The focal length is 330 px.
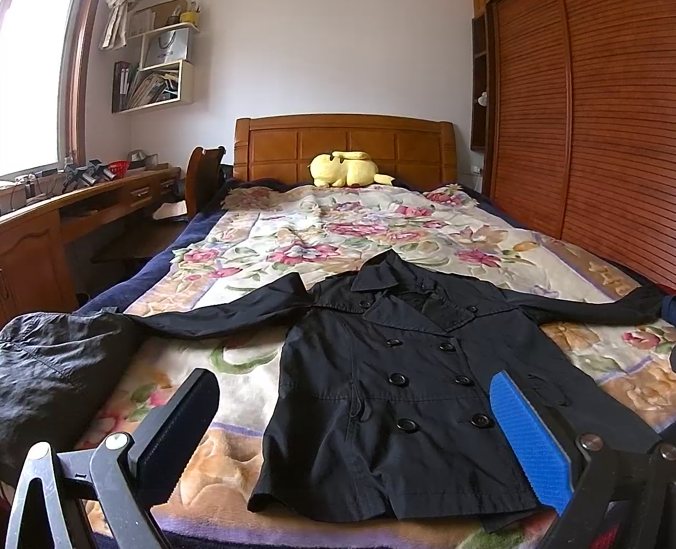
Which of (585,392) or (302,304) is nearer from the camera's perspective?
(585,392)

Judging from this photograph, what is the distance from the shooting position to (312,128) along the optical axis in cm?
189.3

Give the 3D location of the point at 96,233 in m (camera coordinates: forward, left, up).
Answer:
(1.204, 1.120, 0.197)

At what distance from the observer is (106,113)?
150.5 centimetres

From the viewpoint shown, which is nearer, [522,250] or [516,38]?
[522,250]

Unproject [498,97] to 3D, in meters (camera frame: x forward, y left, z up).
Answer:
(1.495, -0.894, 1.016)

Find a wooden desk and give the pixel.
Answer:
(19, 239)

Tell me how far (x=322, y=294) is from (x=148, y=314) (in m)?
0.366

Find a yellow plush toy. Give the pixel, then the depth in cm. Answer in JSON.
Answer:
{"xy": [346, 170], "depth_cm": 173.8}

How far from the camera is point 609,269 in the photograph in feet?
2.244

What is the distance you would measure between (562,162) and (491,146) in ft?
2.080

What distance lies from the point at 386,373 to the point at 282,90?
1.977 meters

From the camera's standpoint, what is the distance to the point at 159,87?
159.2cm

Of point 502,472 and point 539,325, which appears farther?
point 539,325

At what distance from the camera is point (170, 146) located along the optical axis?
190.7cm

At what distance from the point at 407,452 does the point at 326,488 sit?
0.294 feet

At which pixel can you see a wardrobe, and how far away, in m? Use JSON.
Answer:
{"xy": [605, 113], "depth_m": 0.759}

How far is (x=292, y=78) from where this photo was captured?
1.813m

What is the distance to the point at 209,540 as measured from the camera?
0.182 meters

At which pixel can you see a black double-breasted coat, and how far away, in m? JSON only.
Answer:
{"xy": [394, 392], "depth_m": 0.386}

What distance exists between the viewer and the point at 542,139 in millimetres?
1183
